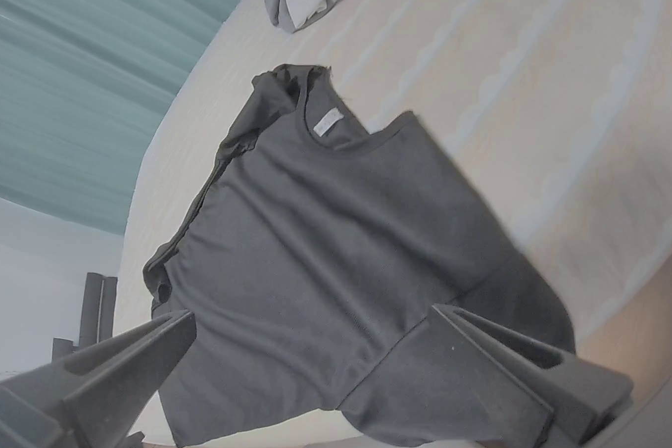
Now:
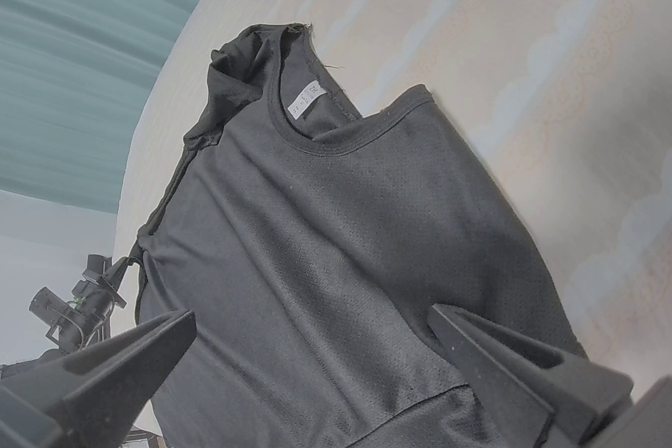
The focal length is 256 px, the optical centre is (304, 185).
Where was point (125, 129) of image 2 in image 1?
[134, 151]
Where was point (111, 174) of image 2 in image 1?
[116, 195]
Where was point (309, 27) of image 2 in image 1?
[328, 69]
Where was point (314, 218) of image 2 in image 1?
[337, 203]
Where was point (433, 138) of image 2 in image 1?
[418, 143]
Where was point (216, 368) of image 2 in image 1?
[243, 343]
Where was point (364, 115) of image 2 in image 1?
[371, 132]
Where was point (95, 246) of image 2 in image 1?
[94, 265]
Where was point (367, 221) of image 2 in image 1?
[376, 199]
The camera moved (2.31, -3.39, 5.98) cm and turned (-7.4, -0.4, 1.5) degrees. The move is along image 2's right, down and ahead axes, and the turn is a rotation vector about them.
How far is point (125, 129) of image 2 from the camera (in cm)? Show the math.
In image 1: (134, 151)
Lens distortion: too large to triangulate
Depth by eye ~ 164.9 cm
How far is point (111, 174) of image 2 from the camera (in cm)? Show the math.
In image 1: (116, 195)
Lens distortion: too large to triangulate
Depth by eye ~ 191.0 cm
